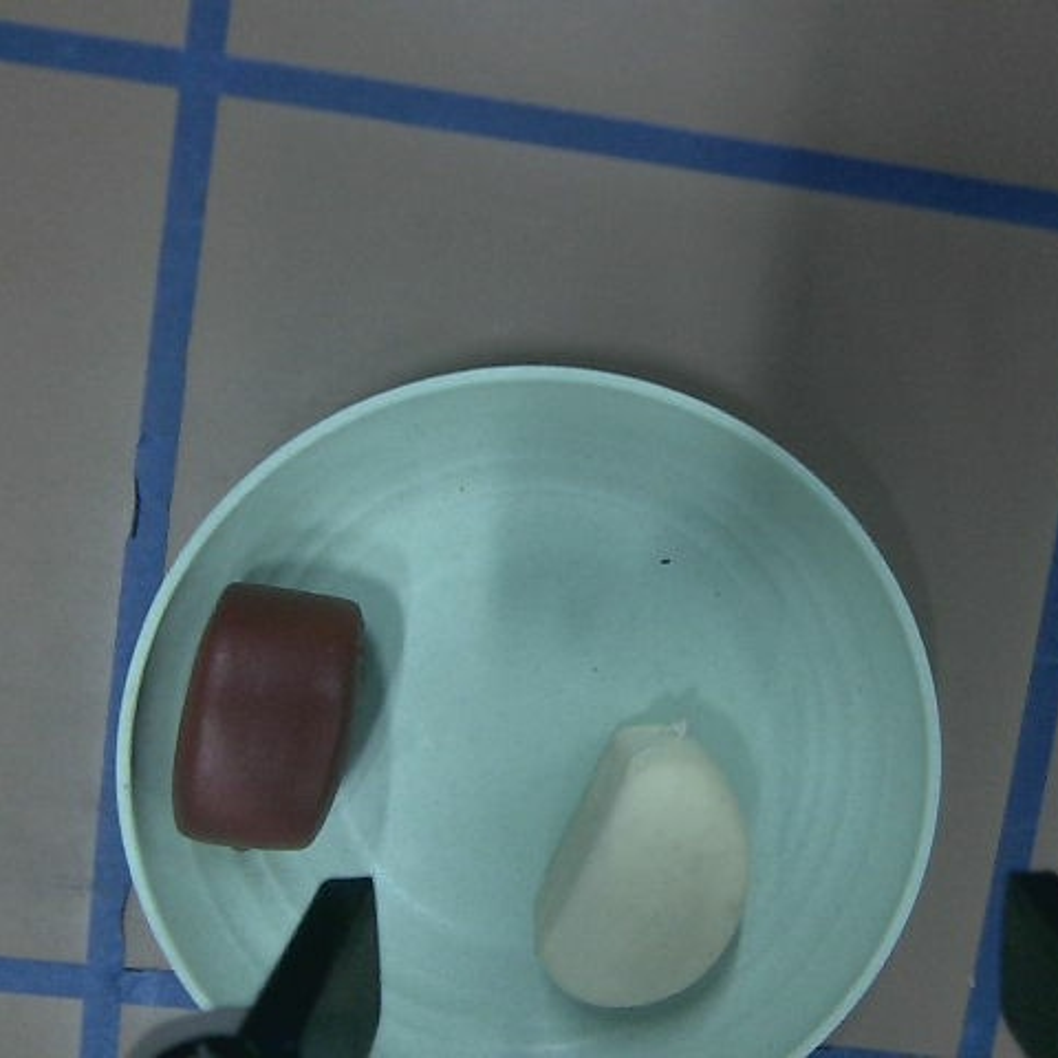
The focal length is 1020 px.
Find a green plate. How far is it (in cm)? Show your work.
Location: (576, 552)
Endpoints: (122, 713), (935, 713)
Span in the image = 935 - 122 = 813 px
Real span ≈ 19.6 cm
Distance from the camera = focal length · real span / span in the image = 1020 · 19.6 / 813 = 24.6 cm
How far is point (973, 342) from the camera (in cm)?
26.8
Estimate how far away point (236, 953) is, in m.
0.257
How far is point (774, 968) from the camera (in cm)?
26.8
